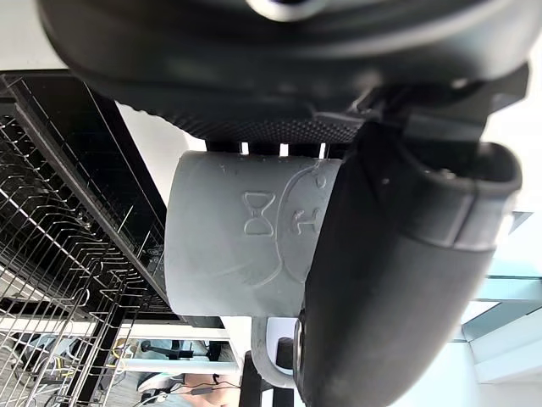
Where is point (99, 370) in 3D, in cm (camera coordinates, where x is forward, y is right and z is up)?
(52.2, -38.8, -32.7)

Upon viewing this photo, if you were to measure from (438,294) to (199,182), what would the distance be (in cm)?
7.5

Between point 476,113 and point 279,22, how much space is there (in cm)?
3.6

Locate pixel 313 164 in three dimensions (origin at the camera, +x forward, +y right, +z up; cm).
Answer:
(8.8, 1.0, 1.7)

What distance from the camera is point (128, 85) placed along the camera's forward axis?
1.80 inches

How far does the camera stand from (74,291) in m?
0.521

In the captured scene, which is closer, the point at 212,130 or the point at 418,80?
the point at 418,80

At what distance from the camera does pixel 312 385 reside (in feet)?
0.227

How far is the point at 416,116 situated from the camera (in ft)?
0.140

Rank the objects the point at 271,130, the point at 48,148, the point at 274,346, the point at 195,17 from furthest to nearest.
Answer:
the point at 48,148 > the point at 274,346 > the point at 271,130 > the point at 195,17

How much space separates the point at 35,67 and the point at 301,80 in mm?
263

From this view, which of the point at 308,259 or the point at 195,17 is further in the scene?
the point at 308,259

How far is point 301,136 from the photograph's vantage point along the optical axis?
0.251 feet

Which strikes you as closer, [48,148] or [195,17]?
[195,17]

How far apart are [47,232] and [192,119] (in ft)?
1.750

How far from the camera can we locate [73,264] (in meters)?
0.500

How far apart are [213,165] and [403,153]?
0.213 feet

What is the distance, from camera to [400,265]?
0.151 ft

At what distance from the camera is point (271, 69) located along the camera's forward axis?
0.137 ft

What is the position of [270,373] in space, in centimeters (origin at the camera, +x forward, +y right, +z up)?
(10.0, -0.5, -6.3)

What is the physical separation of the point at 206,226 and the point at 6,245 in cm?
55.0

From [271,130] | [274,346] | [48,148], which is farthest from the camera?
[48,148]

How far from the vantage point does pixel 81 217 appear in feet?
1.379
